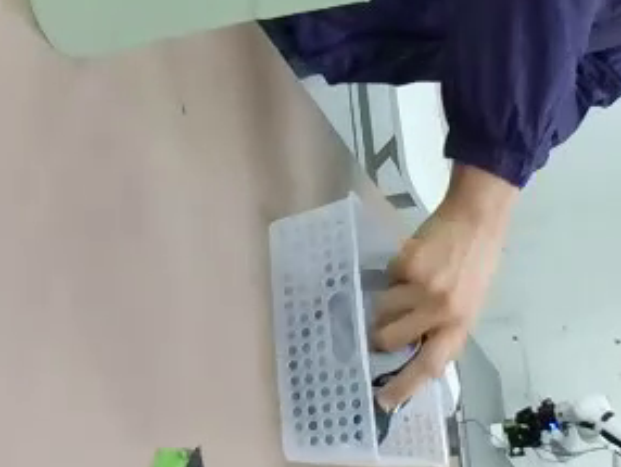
Prompt: From this vantage point, how far off is point (33, 402)? Round it. Tell me briefly.
Response: Point (33, 402) appears at a camera distance of 33 centimetres.

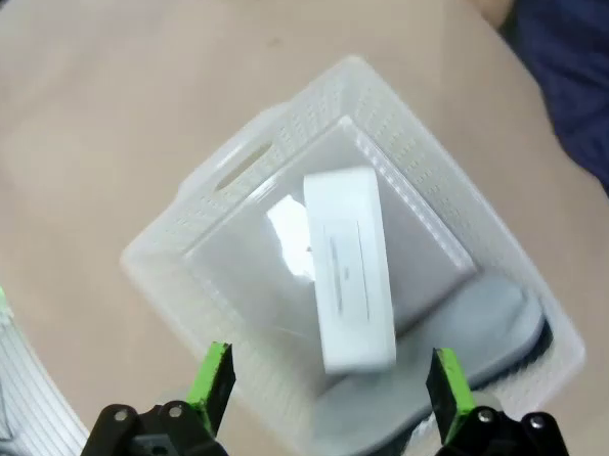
Prompt: From this vantage point, how far off is point (218, 167)? Round it. Tell me briefly.
Response: Point (218, 167) appears at a camera distance of 24 centimetres.

